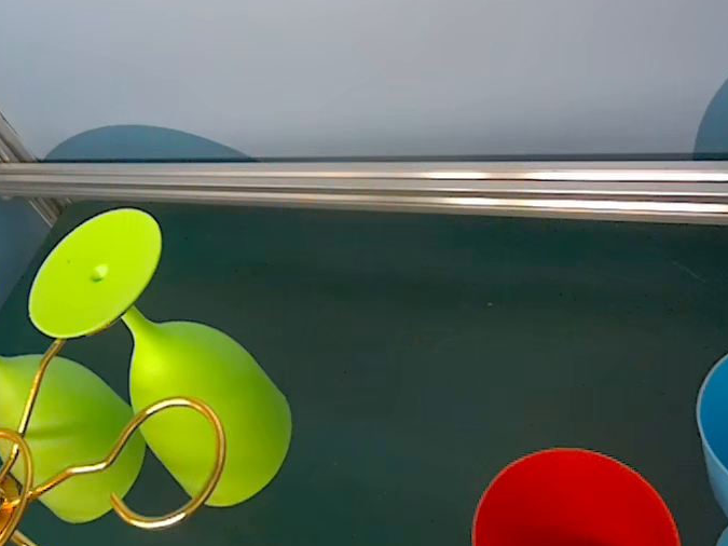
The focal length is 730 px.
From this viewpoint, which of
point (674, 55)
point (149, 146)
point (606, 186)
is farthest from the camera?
point (149, 146)

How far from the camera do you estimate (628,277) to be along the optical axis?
2.042 ft

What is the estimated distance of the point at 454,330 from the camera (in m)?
0.642

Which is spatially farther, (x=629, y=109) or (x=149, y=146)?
(x=149, y=146)

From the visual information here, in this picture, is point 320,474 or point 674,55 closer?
point 674,55

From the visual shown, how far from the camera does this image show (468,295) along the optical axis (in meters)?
0.656

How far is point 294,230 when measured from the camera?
76.9 centimetres

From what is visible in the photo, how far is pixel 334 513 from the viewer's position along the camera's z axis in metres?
0.576

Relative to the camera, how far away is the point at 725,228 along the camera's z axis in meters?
0.622

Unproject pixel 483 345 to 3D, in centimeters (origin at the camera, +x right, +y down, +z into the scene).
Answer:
(8.9, 5.2, 62.4)

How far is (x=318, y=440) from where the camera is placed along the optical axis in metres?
0.617

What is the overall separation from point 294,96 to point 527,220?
23.5 cm

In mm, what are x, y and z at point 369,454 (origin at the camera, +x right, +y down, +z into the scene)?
(-2, 132, 597)

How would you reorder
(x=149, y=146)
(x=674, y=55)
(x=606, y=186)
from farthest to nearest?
(x=149, y=146) → (x=606, y=186) → (x=674, y=55)

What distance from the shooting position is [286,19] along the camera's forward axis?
613 mm

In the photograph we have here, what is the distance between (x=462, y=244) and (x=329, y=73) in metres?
0.188

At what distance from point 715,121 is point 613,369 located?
7.26 inches

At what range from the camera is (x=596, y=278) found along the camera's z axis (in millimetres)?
630

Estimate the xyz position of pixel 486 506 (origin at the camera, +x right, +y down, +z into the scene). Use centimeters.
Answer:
(5.4, 10.4, 37.8)

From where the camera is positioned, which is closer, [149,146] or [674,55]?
[674,55]

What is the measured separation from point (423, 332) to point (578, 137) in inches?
7.67

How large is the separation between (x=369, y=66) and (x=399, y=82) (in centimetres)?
2.9

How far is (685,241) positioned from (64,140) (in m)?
0.678
